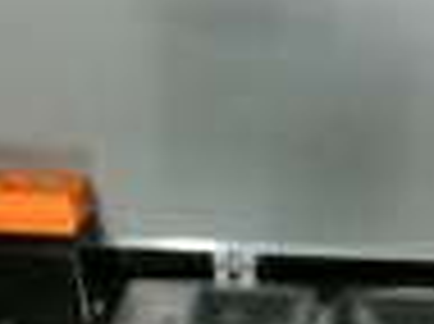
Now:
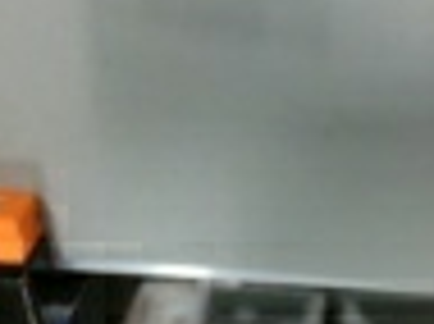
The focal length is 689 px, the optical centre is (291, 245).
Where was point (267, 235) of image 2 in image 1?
[282, 210]
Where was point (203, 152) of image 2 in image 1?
[227, 138]
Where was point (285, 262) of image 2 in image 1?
[298, 235]
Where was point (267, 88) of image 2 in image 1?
[281, 81]
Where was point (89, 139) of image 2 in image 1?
[131, 129]
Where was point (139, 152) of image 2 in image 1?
[173, 139]
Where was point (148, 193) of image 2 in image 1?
[180, 176]
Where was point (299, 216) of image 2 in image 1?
[309, 193]
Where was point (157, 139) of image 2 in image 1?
[189, 127]
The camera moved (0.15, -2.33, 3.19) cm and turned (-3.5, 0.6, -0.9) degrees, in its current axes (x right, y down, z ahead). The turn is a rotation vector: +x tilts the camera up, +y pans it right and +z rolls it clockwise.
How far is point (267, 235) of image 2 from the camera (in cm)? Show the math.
Same point in image 1: (282, 210)
Lens distortion: small
Without the rotation = (282, 210) rotated by (3.5, -0.6, 0.9) degrees = (276, 167)
Shift in y = 167 − 235 = -68 px
Pixels from centre = 167 − 245 = -78 px
Depth = (focal length × move down − pixels from centre × move ahead) ÷ shift = (689 × (-2.33) − (-78) × 3.19) ÷ (-68) = (-1605.37 − (-248.82)) ÷ (-68) = -1356.55 ÷ (-68) = 19.9 cm
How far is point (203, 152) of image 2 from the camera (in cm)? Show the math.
Same point in image 1: (227, 138)
Lens distortion: small
Without the rotation = (227, 138) rotated by (3.5, -0.6, 0.9) degrees = (221, 93)
Shift in y = 93 − 152 = -59 px
Pixels from centre = 93 − 245 = -152 px
Depth = (focal length × move down − pixels from centre × move ahead) ÷ shift = (689 × (-2.33) − (-152) × 3.19) ÷ (-59) = (-1605.37 − (-484.88)) ÷ (-59) = -1120.49 ÷ (-59) = 19.0 cm
